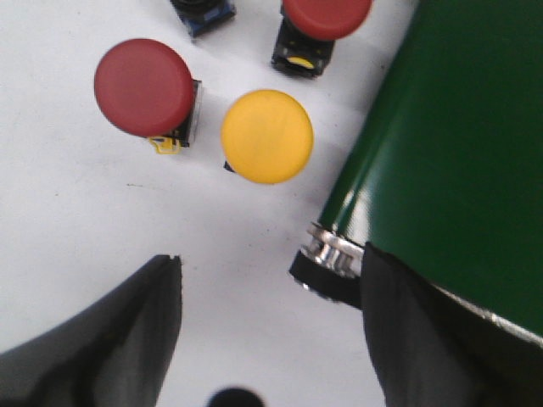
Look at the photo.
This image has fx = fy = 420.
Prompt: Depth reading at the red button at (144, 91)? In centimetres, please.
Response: Somewhere near 16.4 cm.

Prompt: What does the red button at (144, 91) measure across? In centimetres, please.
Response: Something like 3.8 cm.

